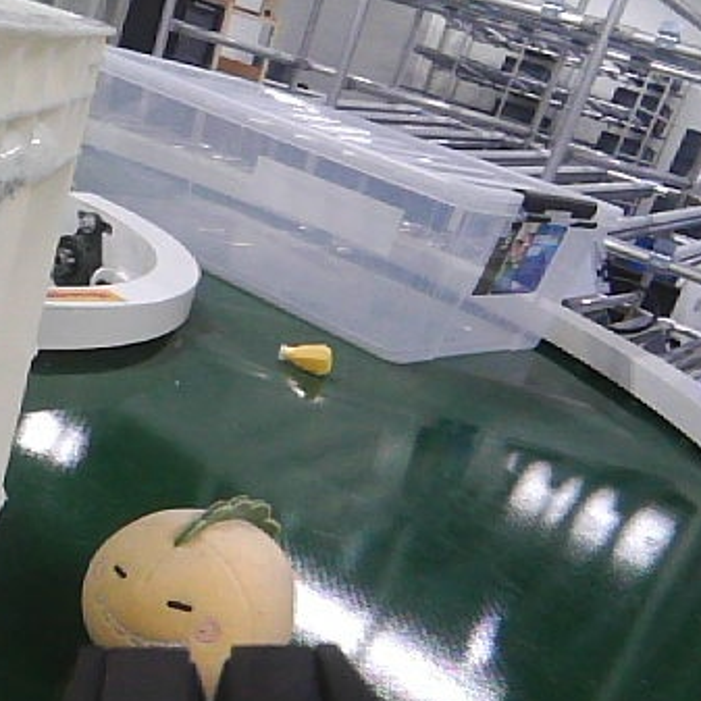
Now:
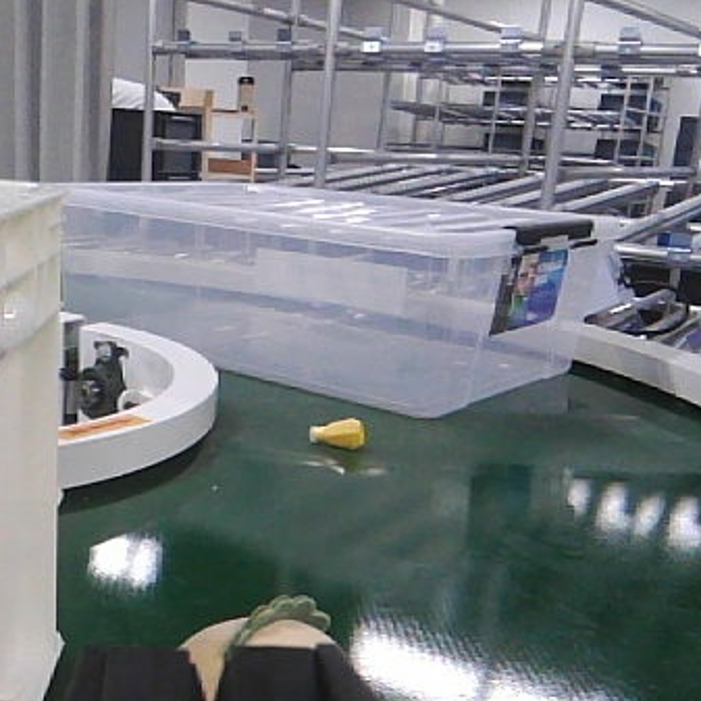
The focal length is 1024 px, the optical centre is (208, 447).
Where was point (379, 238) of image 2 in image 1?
[391, 171]
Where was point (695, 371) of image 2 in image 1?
[656, 373]
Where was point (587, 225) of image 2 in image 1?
[592, 207]
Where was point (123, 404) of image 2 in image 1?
[96, 281]
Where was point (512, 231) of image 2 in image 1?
[521, 195]
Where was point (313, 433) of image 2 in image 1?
[282, 351]
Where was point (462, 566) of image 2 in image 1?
[403, 509]
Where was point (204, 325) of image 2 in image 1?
[190, 221]
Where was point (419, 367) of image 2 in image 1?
[397, 309]
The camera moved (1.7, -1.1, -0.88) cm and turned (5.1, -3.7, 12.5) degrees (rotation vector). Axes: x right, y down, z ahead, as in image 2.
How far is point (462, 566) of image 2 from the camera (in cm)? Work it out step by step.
Same point in image 1: (403, 509)
Lens distortion: small
Without the rotation = (403, 509) rotated by (-5.1, 3.7, -12.5) degrees = (493, 550)
Shift in x = 493 - 462 = 31 px
Pixels from centre = 493 - 208 = 285 px
Depth = (focal length * move right - pixels from centre * move ahead) / shift = (1024 * 1.7 - 285 * (-0.88)) / 31 = (1740.8 - (-250.8)) / 31 = 1991.6 / 31 = 64.2 cm
